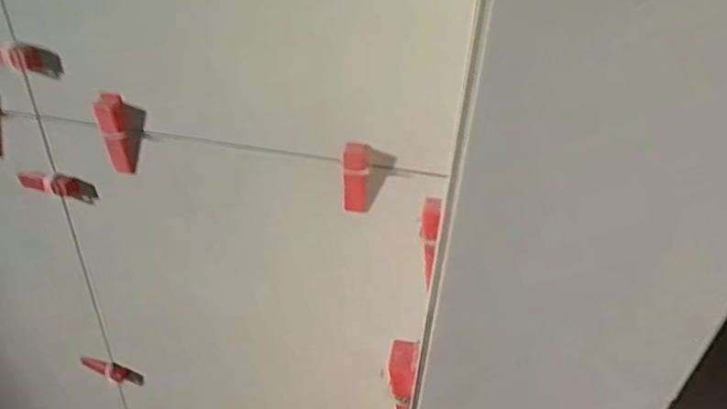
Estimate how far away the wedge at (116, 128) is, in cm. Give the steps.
Edge pixels: (107, 92), (134, 173)
Actual size ≈ 8.6 cm
Size in the image = √((134 − 107)² + (173 − 92)²) = 85 px
Focal length ≈ 560 px
Depth = focal length × actual size ÷ size in the image = 560 × 8.6 ÷ 85 = 56.7 cm
